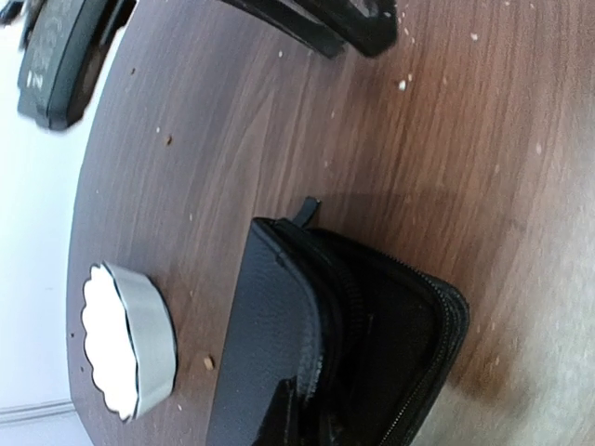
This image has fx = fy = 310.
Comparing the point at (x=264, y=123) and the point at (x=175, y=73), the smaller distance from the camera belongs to the point at (x=264, y=123).
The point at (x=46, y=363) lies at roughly 0.465 m from the camera.
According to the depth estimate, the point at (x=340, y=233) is 0.148 m from the camera.
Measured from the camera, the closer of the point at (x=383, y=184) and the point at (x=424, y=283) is the point at (x=424, y=283).
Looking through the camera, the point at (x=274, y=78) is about 0.182 m away.
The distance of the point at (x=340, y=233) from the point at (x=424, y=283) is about 0.053 m.
